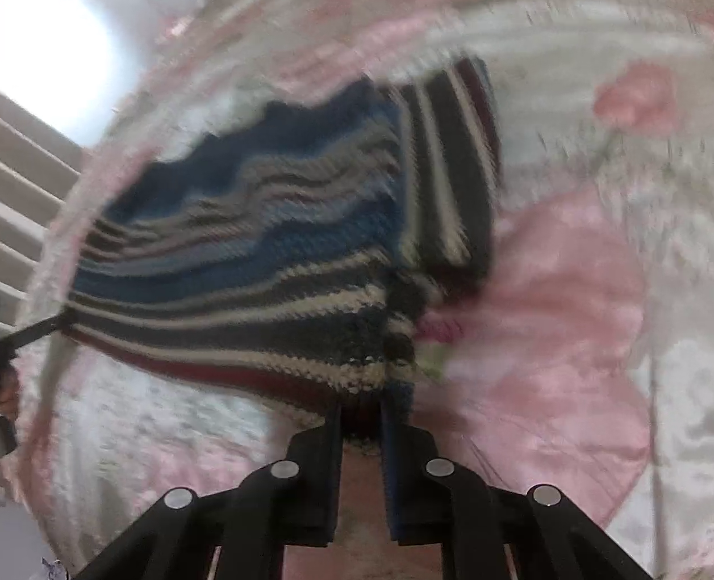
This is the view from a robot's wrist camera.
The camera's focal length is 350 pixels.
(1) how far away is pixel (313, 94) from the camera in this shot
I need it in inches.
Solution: About 12.8 in.
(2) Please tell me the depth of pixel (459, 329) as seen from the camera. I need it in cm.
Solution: Pixel (459, 329) sits about 14.8 cm away.
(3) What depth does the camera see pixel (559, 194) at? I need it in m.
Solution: I'd say 0.149 m.
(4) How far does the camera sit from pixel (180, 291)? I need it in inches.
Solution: I'd estimate 10.7 in.
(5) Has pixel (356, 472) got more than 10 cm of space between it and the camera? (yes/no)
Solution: Yes.
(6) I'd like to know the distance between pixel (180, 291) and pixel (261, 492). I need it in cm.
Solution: approx 24.7 cm
